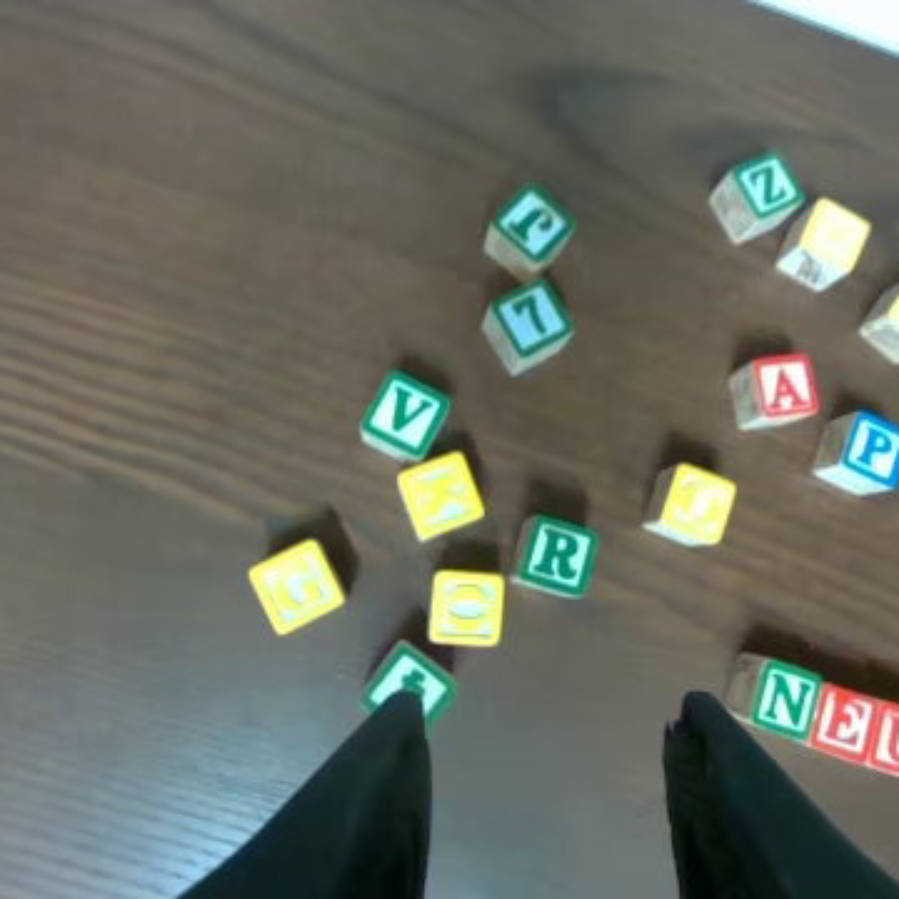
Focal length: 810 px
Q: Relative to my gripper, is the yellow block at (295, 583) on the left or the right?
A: Left
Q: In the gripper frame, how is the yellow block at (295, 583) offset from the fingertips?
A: Left by 10.1 centimetres / down by 12.4 centimetres / forward by 20.4 centimetres
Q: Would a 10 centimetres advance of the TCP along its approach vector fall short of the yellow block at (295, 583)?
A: Yes
